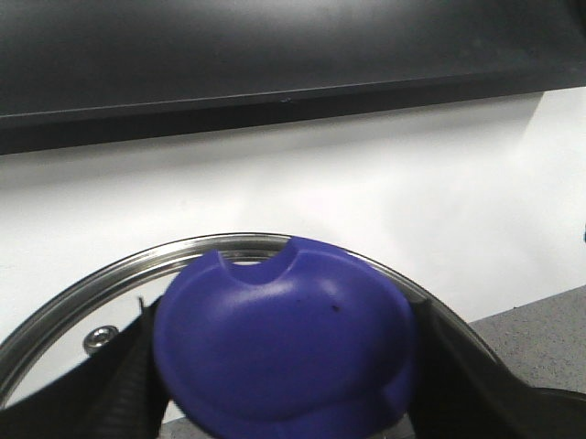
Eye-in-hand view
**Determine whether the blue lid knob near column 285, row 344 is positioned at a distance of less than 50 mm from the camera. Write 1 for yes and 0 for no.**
0

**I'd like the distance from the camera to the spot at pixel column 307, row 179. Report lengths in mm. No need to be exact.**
~388 mm

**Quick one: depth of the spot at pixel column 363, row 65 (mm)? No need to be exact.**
~305 mm

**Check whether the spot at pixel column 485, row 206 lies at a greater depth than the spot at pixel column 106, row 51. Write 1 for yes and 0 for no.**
1

